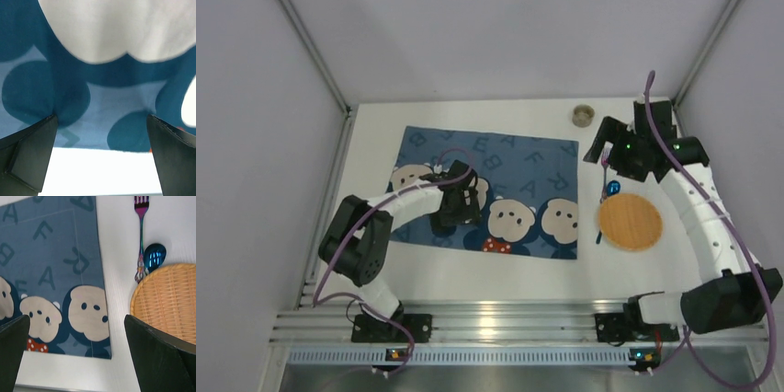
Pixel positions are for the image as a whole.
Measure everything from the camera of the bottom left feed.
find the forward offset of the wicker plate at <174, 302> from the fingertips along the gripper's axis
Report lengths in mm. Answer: 107 millimetres
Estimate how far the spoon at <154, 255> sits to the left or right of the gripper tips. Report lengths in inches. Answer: 5.5 inches to the right
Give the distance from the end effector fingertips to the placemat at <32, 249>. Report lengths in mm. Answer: 316 millimetres
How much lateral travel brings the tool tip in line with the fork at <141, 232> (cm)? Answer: 12.3 centimetres to the right
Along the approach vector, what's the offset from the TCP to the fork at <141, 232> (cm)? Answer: 21.2 centimetres
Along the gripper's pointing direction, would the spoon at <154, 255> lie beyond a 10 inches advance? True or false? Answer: false
